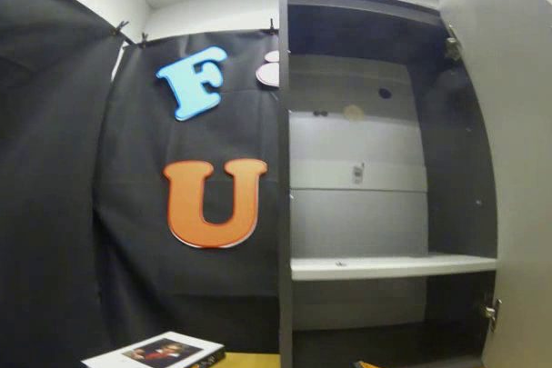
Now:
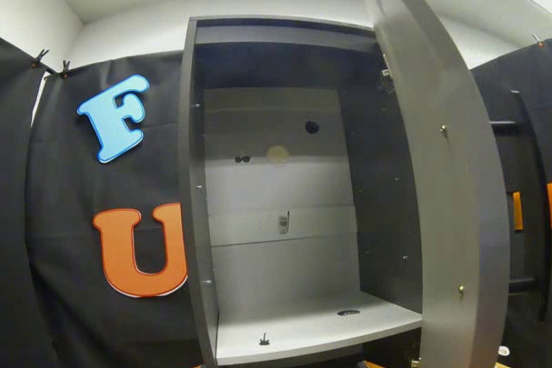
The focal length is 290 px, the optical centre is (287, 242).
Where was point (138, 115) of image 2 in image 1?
[216, 81]
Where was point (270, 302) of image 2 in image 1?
[339, 245]
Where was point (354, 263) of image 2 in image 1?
[423, 219]
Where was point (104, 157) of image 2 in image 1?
[180, 115]
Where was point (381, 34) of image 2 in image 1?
[443, 11]
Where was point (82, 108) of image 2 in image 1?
[161, 72]
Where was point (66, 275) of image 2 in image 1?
[128, 221]
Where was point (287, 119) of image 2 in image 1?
[362, 84]
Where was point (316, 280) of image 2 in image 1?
[384, 230]
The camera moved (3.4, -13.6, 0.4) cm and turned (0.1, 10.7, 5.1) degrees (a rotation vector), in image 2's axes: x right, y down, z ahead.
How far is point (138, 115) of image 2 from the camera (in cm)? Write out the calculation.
Match in image 1: (216, 81)
Lens distortion: too large to triangulate
Depth by eye ≈ 79.1 cm
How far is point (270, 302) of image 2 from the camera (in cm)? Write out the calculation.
Match in image 1: (339, 245)
Lens distortion: too large to triangulate
Depth by eye ≈ 64.7 cm
